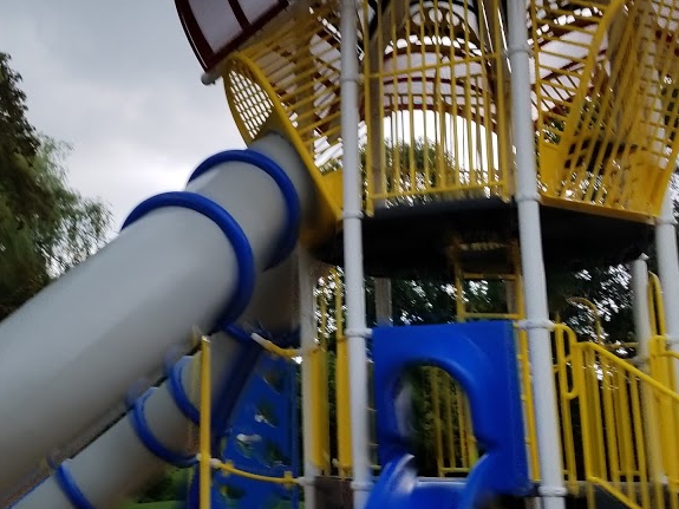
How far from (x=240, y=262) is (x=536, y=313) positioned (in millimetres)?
1959

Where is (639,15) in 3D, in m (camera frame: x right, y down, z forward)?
(2.06, -1.64, 6.60)

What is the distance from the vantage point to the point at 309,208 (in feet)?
23.5

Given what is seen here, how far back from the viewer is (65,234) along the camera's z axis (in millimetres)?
25033

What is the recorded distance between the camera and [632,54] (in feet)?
21.6

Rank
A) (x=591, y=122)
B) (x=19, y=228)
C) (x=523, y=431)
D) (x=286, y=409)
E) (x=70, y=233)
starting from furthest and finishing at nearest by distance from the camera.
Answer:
(x=70, y=233) > (x=19, y=228) > (x=286, y=409) > (x=591, y=122) > (x=523, y=431)

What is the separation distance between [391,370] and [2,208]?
1178cm

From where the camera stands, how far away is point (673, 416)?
19.0 feet

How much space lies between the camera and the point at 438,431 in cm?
812

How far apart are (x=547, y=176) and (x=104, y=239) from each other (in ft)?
71.8

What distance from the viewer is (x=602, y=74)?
675 centimetres

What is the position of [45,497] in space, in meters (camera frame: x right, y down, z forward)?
(-2.79, 2.31, 8.74)

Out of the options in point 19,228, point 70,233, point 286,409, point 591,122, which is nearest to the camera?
point 591,122

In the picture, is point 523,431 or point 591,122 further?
point 591,122

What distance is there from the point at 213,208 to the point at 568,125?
7.85ft

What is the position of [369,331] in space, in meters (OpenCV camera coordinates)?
(0.19, 0.50, 6.07)

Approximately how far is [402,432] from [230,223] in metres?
1.75

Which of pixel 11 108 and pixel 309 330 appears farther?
pixel 11 108

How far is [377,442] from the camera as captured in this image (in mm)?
6002

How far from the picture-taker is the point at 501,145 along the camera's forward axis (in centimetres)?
625

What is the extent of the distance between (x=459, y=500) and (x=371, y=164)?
2.56m

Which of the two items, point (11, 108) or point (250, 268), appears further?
point (11, 108)

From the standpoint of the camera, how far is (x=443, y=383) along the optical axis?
839 centimetres
